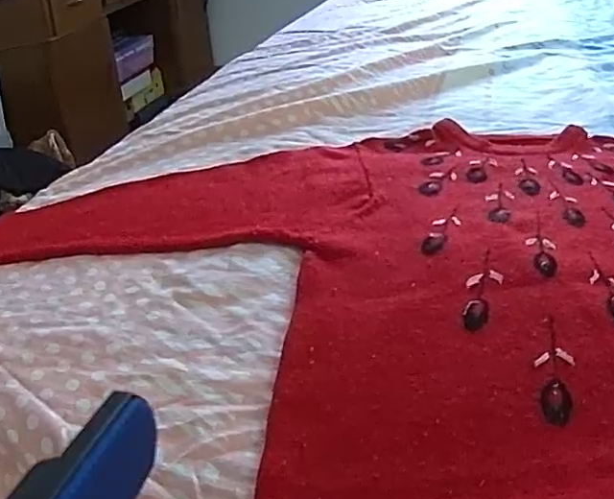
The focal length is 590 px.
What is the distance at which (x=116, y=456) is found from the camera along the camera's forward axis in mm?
101

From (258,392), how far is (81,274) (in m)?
0.192

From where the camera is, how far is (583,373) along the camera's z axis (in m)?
0.303

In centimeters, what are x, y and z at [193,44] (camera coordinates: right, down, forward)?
(-50.9, -87.1, 239.9)

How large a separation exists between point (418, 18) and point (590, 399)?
0.987m

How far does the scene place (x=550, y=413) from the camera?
0.940ft

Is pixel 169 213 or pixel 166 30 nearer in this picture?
pixel 169 213

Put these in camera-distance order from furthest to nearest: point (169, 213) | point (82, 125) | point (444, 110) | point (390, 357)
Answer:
1. point (82, 125)
2. point (444, 110)
3. point (169, 213)
4. point (390, 357)

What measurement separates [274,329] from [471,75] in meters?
0.534

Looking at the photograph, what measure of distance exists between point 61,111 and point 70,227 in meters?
1.390

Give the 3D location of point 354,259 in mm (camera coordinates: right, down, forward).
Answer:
(33, 7, 415)

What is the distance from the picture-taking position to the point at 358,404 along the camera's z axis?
12.23 inches

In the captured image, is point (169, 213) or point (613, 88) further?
point (613, 88)

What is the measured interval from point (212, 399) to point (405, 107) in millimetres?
459

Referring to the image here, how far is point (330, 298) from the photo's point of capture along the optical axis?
0.383m

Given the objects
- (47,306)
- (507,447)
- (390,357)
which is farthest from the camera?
(47,306)

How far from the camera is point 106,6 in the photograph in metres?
1.816

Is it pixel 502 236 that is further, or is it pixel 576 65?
pixel 576 65

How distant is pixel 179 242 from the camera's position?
45.3 centimetres

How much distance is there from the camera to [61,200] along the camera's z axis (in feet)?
1.818

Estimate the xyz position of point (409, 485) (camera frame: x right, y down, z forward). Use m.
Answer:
(0.047, 0.115, 0.267)

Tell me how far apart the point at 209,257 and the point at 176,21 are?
2069 millimetres

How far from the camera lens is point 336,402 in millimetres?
314
